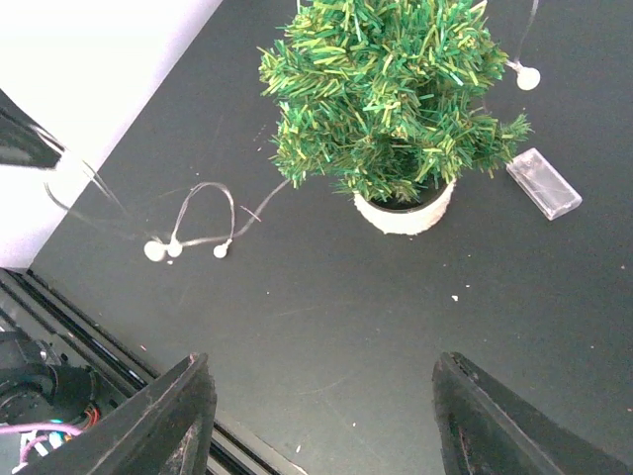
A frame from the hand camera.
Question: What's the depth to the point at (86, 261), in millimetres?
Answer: 580 millimetres.

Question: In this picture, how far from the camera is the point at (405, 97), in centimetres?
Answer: 23.5 centimetres.

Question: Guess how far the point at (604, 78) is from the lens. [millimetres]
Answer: 436 millimetres.

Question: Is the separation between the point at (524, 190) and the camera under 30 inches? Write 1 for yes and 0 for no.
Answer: 1

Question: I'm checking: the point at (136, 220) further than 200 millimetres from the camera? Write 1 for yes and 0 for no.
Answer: 1

